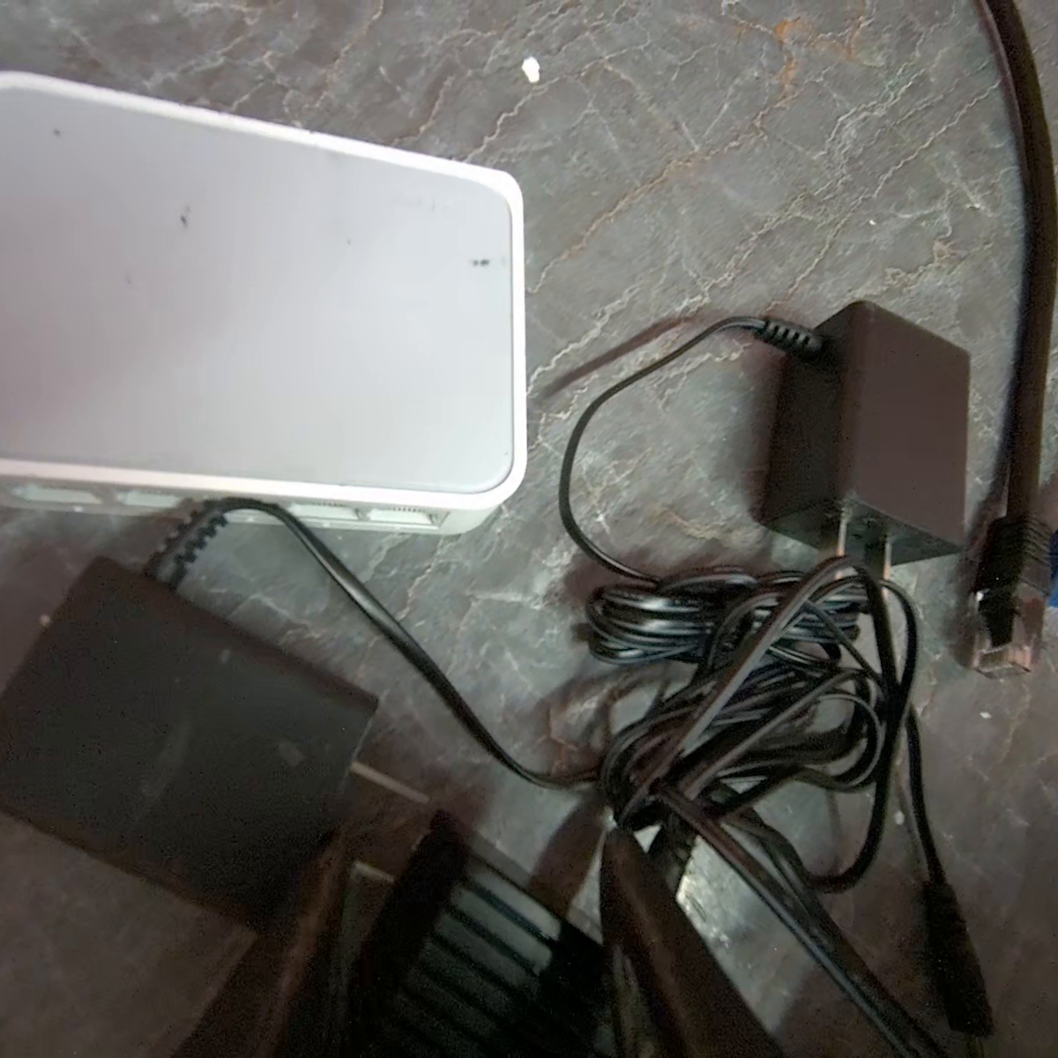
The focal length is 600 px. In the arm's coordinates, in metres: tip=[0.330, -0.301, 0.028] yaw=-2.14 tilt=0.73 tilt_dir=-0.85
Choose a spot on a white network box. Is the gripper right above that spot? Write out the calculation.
White network box: at (206, 302)
Where the gripper would land: (474, 869)
Gap right in the image: about -0.047 m
Gap up in the image: about 0.088 m
Image right, in the arm's axes = (cos(yaw), sin(yaw)) = (cos(-2.14), sin(-2.14)) = (-0.539, -0.842)
Image up, in the arm's axes = (-sin(yaw), cos(yaw)) = (0.842, -0.539)
Move = gap right * image right + gap up * image up = -0.047 * (-0.539, -0.842) + 0.088 * (0.842, -0.539) = (0.099, -0.008) m
Goal = tip + move = (0.330, -0.301) + (0.099, -0.008) = (0.429, -0.309) m
Length of the move = sqrt(0.099^2 + (-0.008)^2) = 0.099 m
Lined up (within 0.02 m)? 0.099 >= 0.02, so no
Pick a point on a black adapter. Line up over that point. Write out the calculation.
Black adapter: at (870, 420)
Where the gripper would land: (474, 869)
Gap right in the image: about 0.091 m
Gap up in the image: about 0.078 m
Image right, in the arm's axes = (cos(yaw), sin(yaw)) = (cos(-2.14), sin(-2.14)) = (-0.539, -0.842)
Image up, in the arm's axes = (-sin(yaw), cos(yaw)) = (0.842, -0.539)
Move = gap right * image right + gap up * image up = 0.091 * (-0.539, -0.842) + 0.078 * (0.842, -0.539) = (0.017, -0.119) m
Goal = tip + move = (0.330, -0.301) + (0.017, -0.119) = (0.347, -0.420) m
Length of the move = sqrt(0.017^2 + (-0.119)^2) = 0.120 m
Lined up already (within 0.02 m)? 0.120 >= 0.02, so no
